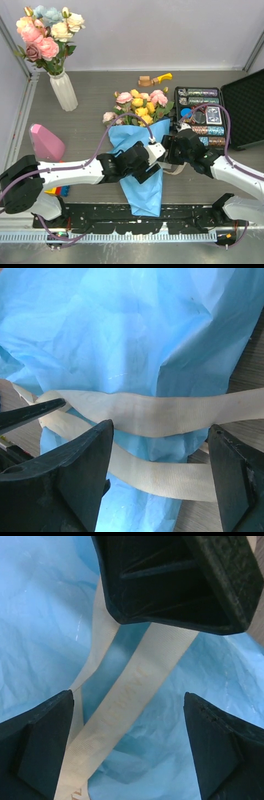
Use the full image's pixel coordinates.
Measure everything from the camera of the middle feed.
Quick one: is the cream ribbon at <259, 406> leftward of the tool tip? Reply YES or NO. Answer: NO
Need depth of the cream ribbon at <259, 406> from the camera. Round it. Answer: 15 cm
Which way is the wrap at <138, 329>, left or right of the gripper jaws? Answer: left
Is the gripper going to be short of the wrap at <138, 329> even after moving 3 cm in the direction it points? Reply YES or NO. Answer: YES
